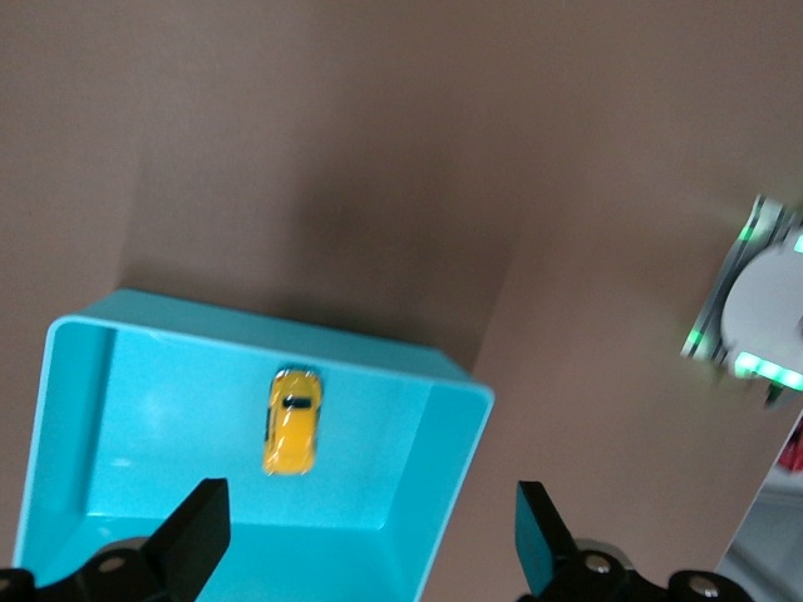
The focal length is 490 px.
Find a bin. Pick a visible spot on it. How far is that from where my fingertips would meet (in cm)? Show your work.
Where the fingertips would meet: at (374, 490), depth ≈ 16.4 cm
Bin: at (447, 427), depth ≈ 45.6 cm
Forward = object depth - fingertip depth = 45.6 - 16.4 = 29.2 cm
Right of the fingertips ≈ 5.0 cm
Down from the fingertips ≈ 5.1 cm
Distance = √(forward² + right² + down²) = √(29.2² + 5.0² + 5.1²) = 30.1 cm
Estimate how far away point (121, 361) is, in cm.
40.7
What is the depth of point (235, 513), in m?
0.481
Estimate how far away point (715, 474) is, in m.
0.673
